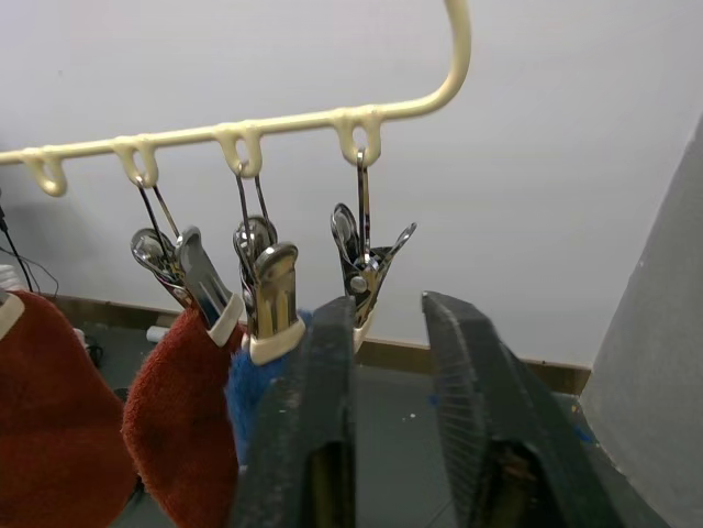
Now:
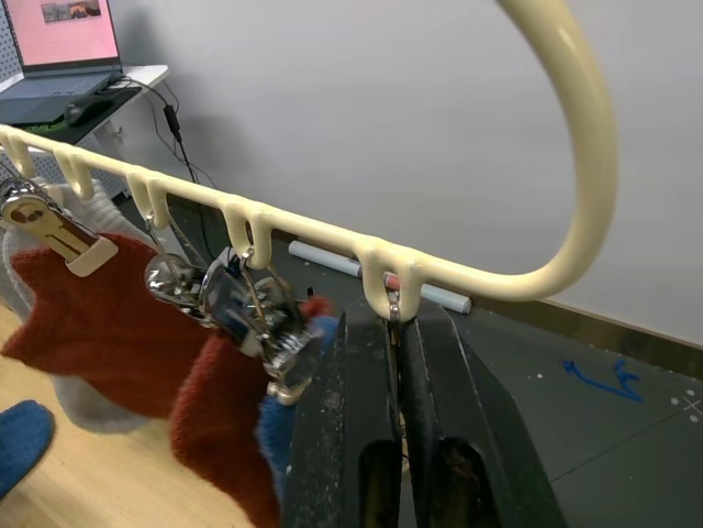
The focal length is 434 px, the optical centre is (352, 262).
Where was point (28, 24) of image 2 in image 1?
out of view
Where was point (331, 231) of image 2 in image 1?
moved
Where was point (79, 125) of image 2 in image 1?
out of view
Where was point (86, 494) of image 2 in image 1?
out of view
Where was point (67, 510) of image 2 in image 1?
out of view
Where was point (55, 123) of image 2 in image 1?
out of view
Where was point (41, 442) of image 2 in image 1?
out of view
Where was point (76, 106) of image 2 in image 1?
out of view
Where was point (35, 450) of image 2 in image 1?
out of view
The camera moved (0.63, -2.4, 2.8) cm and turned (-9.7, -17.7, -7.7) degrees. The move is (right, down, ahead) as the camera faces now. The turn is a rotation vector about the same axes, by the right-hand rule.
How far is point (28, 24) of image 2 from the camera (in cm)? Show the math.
In image 1: out of view, so can't triangulate
Depth by eye ≈ 107.0 cm
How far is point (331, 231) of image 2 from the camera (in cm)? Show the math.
In image 1: it moved, so can't triangulate
Depth by eye ≈ 8.9 cm
